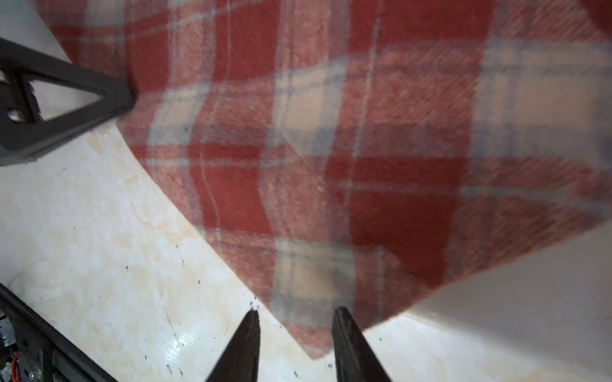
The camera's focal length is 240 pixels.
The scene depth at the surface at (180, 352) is 19.3cm.
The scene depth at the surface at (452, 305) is 11.5cm.
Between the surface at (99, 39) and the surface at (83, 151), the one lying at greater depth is the surface at (83, 151).
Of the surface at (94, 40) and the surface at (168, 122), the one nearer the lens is the surface at (168, 122).
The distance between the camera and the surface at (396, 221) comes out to 11.5cm.
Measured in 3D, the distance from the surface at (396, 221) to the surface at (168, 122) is 15.9cm.
